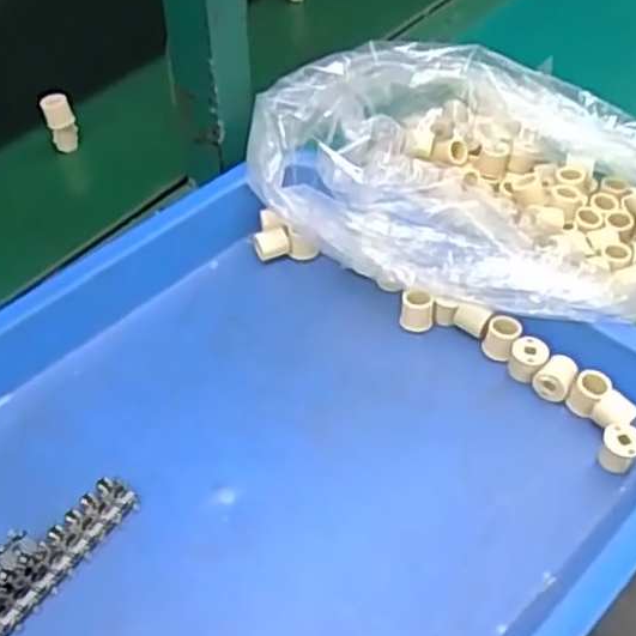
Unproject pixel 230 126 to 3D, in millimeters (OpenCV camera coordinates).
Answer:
(-58, -127, 555)

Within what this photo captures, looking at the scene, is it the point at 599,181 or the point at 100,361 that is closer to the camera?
the point at 100,361

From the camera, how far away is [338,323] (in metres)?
0.506

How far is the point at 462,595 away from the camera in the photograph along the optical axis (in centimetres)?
38.7

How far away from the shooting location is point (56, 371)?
0.483m

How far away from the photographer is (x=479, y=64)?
0.554 m

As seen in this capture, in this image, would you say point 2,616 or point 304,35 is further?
point 304,35

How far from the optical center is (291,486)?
1.394 feet

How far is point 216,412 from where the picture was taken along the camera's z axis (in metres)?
0.456

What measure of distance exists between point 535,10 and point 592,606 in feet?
2.091

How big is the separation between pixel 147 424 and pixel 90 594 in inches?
3.85

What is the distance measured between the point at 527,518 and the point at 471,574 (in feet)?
0.148

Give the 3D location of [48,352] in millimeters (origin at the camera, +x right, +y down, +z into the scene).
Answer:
(-160, 21, 484)

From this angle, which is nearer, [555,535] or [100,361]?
[555,535]

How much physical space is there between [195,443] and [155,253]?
0.447ft

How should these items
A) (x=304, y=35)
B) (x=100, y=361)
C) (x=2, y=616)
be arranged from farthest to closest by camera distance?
(x=304, y=35) > (x=100, y=361) > (x=2, y=616)

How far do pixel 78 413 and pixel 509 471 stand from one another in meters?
0.239

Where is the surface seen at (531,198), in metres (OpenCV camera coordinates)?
(0.141, -0.079, 0.551)

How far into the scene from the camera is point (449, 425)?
45.5cm

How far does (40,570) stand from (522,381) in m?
0.277

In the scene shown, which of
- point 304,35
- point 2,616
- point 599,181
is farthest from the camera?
point 304,35

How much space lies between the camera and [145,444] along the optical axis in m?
0.437

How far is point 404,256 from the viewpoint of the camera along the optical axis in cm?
48.9
